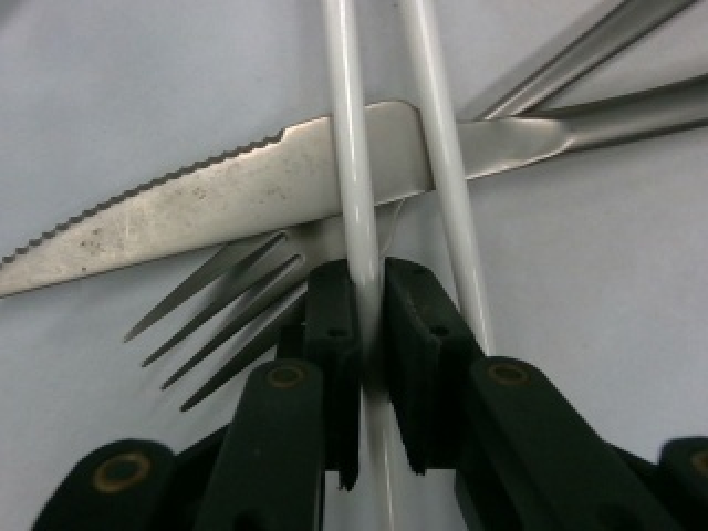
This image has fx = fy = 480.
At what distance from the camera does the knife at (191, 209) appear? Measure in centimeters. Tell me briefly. From the viewpoint of this photo, the knife at (191, 209) is 9.6cm away.
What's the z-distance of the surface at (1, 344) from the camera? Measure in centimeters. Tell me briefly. The estimated depth of the surface at (1, 344) from the camera is 10.0cm.
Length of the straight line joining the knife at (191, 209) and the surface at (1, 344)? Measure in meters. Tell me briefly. Measured point to point, the knife at (191, 209) and the surface at (1, 344) are 0.052m apart.
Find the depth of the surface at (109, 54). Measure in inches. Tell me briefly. The camera is separated from the surface at (109, 54) by 3.9in.
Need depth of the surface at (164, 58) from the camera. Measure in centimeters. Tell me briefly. The camera sees the surface at (164, 58) at a depth of 10.1cm.
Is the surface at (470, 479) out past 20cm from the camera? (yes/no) No.
